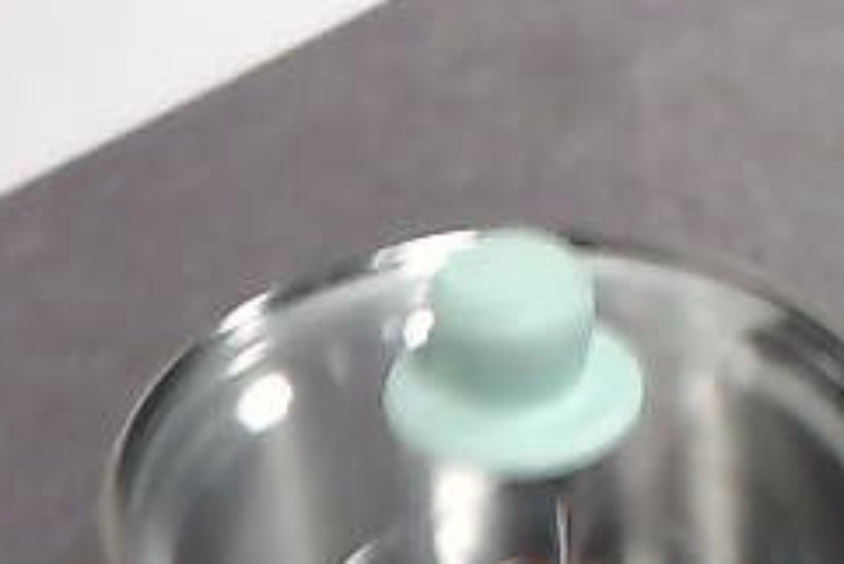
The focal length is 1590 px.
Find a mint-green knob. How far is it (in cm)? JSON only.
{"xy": [516, 390], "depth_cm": 29.0}
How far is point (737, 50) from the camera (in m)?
0.77
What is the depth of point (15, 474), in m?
0.54
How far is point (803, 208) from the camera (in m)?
0.66
